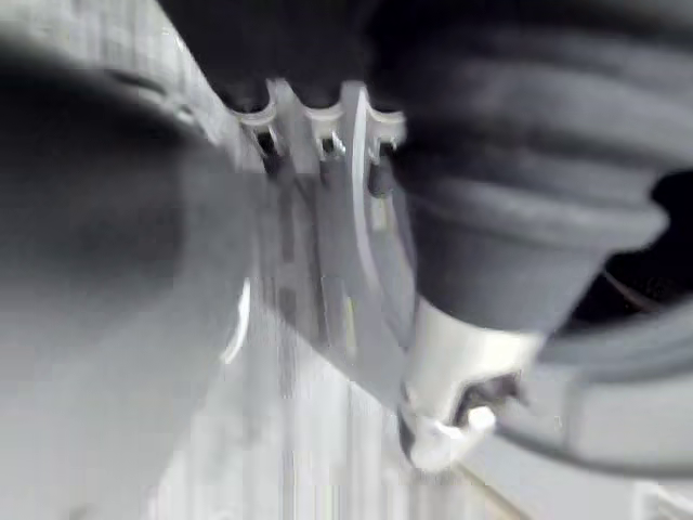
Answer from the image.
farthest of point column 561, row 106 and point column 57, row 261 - point column 57, row 261
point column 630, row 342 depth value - 0.181 meters
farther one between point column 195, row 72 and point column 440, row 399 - point column 195, row 72
